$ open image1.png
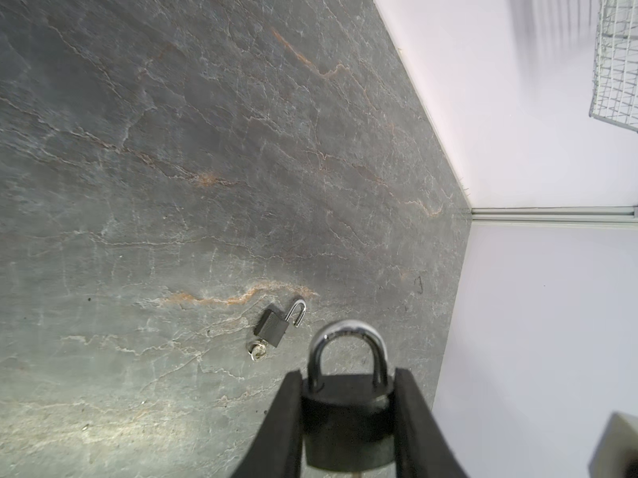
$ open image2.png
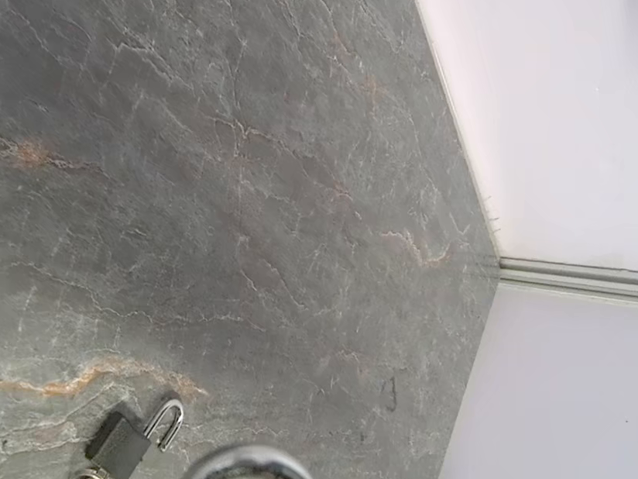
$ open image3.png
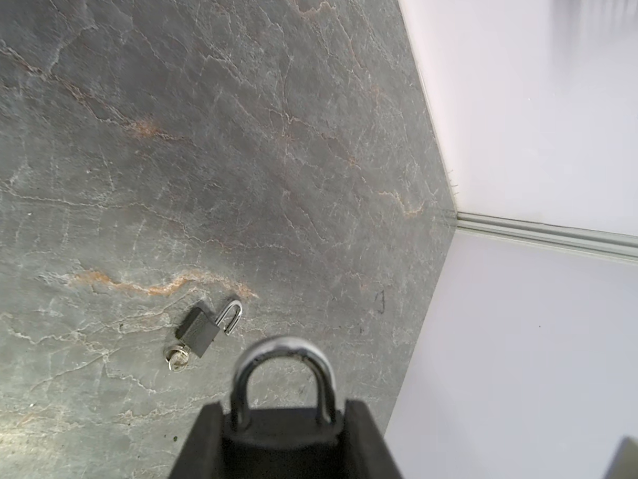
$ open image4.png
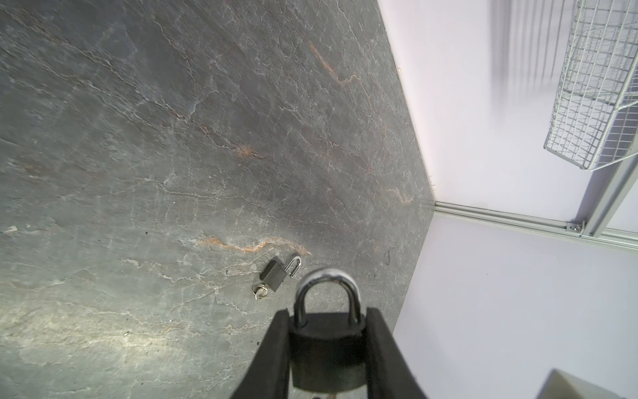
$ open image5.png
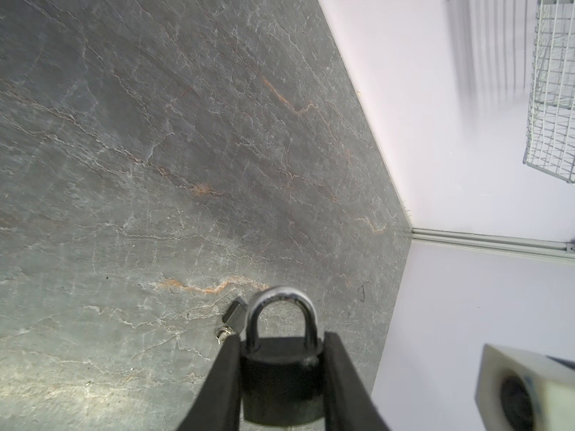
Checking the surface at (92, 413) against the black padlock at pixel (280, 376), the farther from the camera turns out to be the surface at (92, 413).
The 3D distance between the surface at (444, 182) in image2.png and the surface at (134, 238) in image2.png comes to 44.4 centimetres.
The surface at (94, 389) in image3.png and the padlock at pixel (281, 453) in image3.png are 22.3 centimetres apart.
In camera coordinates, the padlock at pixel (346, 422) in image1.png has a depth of 7.8 centimetres.
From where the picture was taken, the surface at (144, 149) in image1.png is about 22.2 centimetres away.
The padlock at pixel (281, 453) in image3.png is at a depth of 7.9 centimetres.
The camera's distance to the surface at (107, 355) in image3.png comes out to 23.8 centimetres.
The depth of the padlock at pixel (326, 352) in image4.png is 7.9 centimetres.
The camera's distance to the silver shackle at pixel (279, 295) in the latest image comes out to 8.7 centimetres.
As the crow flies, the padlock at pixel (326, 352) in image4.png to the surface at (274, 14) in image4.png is 31.6 centimetres.
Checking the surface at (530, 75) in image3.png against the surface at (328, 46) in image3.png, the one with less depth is the surface at (328, 46) in image3.png.
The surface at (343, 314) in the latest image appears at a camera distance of 52.5 centimetres.
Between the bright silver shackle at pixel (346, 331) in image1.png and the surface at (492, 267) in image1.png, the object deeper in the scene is the surface at (492, 267) in image1.png.
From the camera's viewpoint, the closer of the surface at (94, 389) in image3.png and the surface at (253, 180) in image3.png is the surface at (94, 389) in image3.png.
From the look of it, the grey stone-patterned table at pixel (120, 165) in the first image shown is 21.3 centimetres from the camera.
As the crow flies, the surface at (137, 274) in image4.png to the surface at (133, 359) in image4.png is 7.7 centimetres.
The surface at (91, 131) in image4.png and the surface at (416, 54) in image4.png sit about 53.8 centimetres from each other.
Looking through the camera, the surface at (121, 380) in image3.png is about 25.0 centimetres away.
